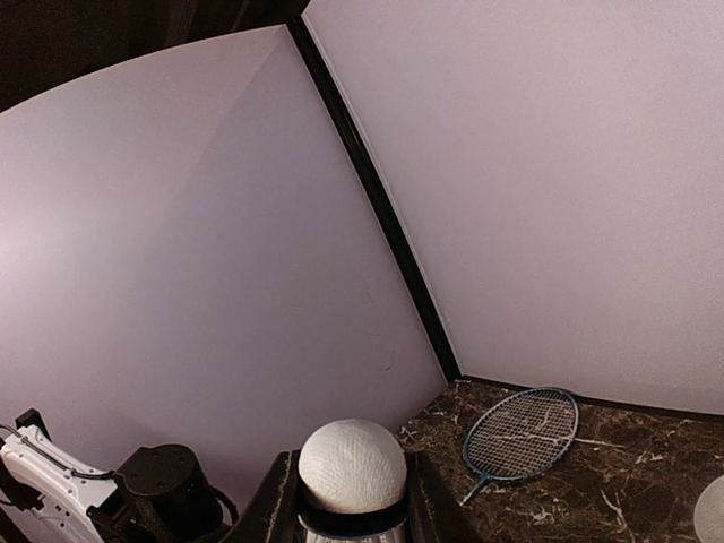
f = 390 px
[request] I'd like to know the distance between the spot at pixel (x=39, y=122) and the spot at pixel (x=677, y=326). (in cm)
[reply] Straight line: 110 cm.
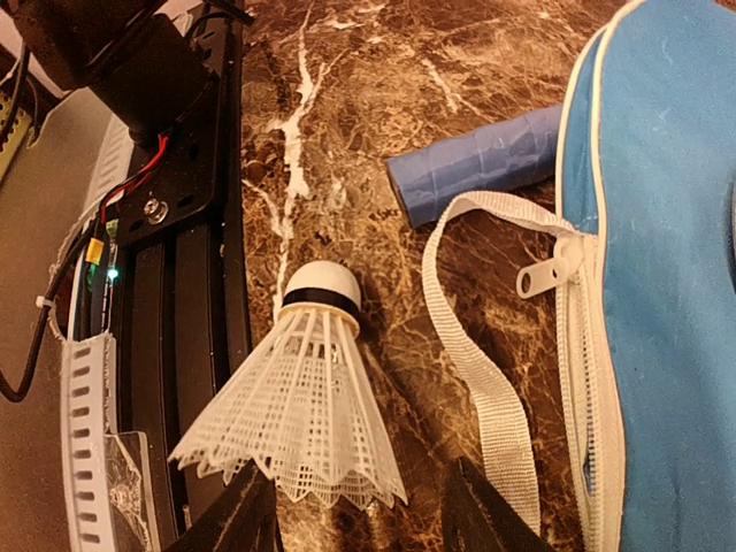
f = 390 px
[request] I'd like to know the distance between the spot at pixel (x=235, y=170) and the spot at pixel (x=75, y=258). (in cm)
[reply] Straight line: 13 cm.
